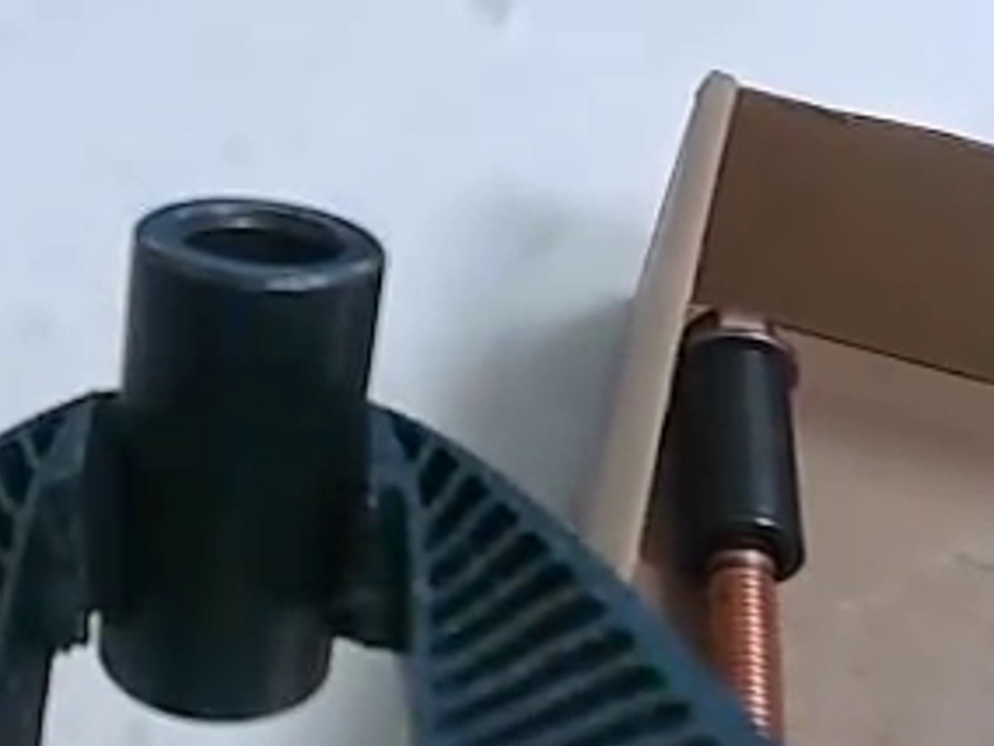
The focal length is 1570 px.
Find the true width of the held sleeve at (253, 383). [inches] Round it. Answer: 1 inch
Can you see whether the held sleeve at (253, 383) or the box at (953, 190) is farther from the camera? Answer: The box
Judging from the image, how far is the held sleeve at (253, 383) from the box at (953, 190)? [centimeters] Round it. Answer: 17 centimeters
